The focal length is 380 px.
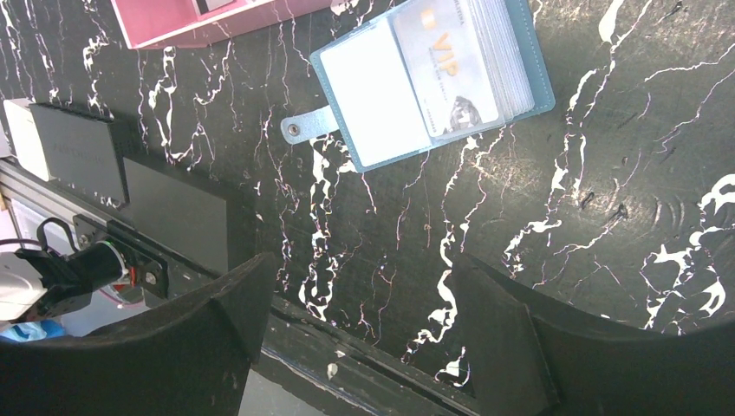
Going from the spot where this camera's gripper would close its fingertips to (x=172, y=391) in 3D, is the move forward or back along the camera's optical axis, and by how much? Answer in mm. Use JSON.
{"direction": "back", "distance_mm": 78}

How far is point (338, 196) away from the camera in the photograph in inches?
13.90

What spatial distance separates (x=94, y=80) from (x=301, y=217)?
312mm

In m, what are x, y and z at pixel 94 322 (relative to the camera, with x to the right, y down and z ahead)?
(-0.525, 0.212, 0.712)

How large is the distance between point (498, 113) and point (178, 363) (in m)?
0.23

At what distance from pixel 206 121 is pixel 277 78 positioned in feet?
0.35

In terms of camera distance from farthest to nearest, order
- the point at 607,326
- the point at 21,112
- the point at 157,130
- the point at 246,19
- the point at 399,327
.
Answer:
the point at 21,112 → the point at 157,130 → the point at 399,327 → the point at 246,19 → the point at 607,326

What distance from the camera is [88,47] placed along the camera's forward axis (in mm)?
427

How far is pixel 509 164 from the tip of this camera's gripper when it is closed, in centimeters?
17.2

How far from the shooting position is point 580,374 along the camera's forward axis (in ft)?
0.20

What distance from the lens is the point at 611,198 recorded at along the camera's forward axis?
25.4cm

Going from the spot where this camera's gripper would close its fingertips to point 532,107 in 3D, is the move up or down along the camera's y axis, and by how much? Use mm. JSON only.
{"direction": "up", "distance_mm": 87}

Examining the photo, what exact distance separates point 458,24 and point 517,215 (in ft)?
0.47

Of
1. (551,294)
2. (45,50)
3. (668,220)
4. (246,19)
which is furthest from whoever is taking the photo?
(45,50)

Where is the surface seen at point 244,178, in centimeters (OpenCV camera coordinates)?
(-13.0, -3.6, 39.7)

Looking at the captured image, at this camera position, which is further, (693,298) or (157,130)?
(157,130)

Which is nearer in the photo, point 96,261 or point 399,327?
point 399,327

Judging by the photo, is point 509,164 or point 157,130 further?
point 157,130

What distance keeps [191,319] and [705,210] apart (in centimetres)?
29.4

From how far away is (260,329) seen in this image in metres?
0.13

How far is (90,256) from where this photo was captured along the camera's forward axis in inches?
20.43

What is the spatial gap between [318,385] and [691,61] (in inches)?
18.68

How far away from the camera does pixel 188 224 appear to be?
428mm

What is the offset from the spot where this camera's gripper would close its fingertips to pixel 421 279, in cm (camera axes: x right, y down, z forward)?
(5.1, 4.3, 19.8)

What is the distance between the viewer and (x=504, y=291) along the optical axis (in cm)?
9.6

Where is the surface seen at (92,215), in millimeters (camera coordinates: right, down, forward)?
(-424, 5, 571)

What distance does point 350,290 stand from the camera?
392mm
